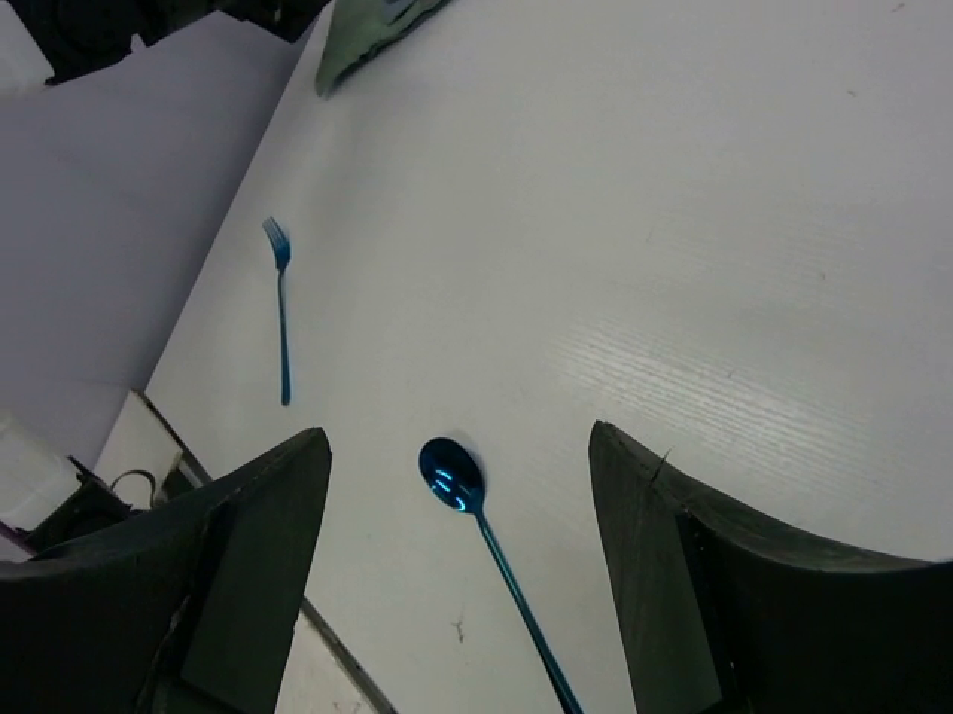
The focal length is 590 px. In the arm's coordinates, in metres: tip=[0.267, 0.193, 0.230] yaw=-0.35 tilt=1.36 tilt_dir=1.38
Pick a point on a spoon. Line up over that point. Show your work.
Spoon: pixel (451, 481)
Where the gripper would land: (706, 530)
Offset right in the picture ≈ -0.149 m
Offset up in the picture ≈ 0.044 m
Picture right, in the arm's axes = (cos(yaw), sin(yaw)) = (cos(-0.35), sin(-0.35)) = (0.939, -0.343)
Picture up, in the arm's axes = (-sin(yaw), cos(yaw)) = (0.343, 0.939)
Move = offset right × picture right + offset up × picture up = -0.149 × (0.939, -0.343) + 0.044 × (0.343, 0.939) = (-0.125, 0.092) m
New position = tip + move = (0.267, 0.193) + (-0.125, 0.092) = (0.142, 0.285) m
Length of the move = √((-0.125)² + 0.092²) = 0.155 m
Lined up already (within 0.02 m)? 0.155 ≥ 0.02, so no
